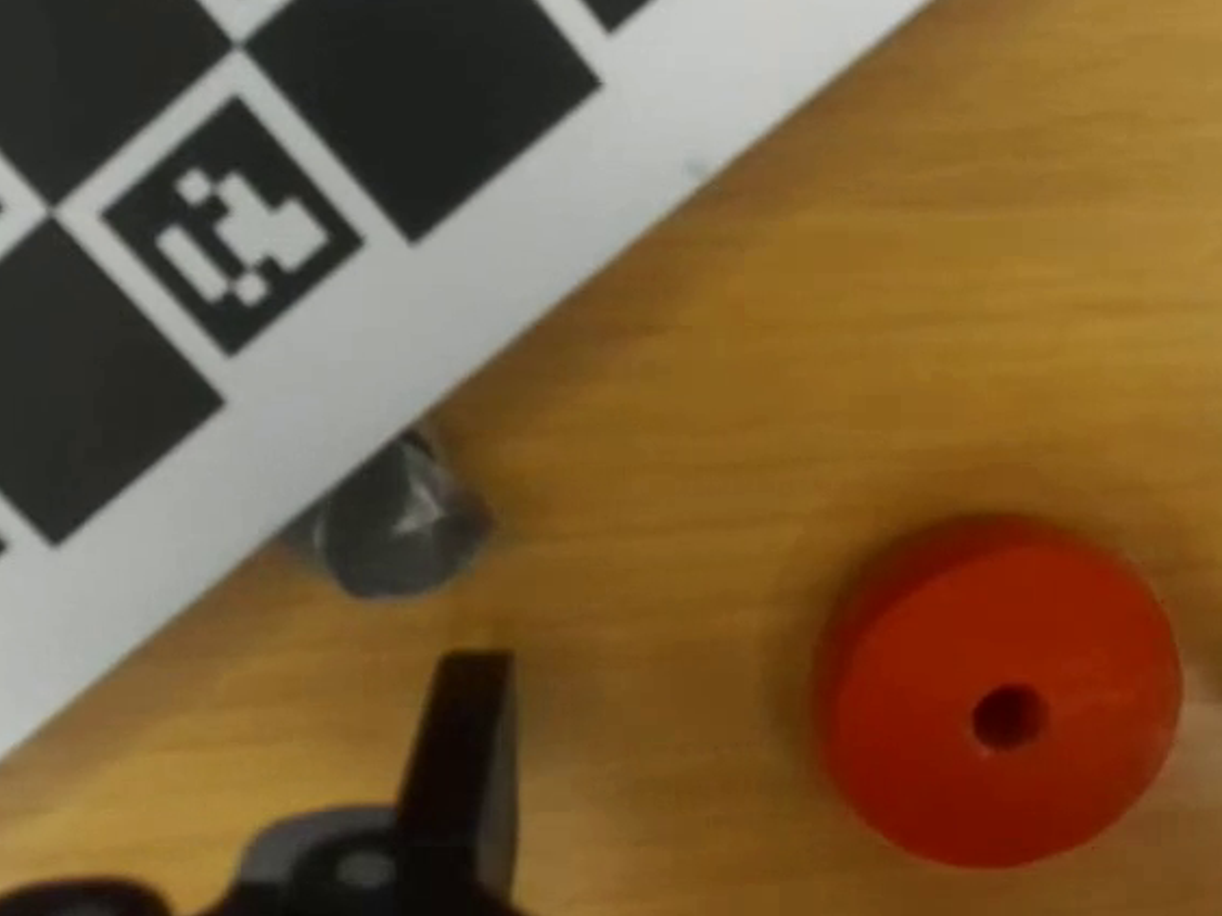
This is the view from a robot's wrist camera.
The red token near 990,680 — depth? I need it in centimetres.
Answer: It's roughly 15.7 centimetres from the lens.
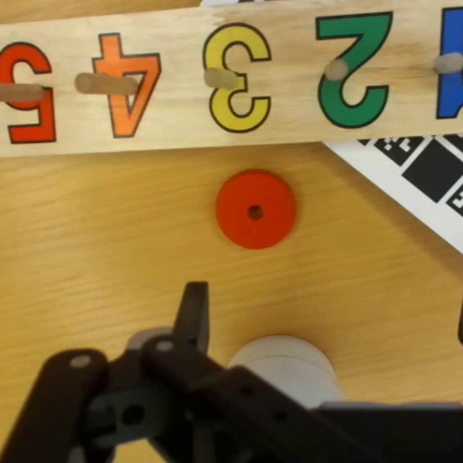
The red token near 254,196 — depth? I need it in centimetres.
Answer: It's roughly 21.1 centimetres from the lens.
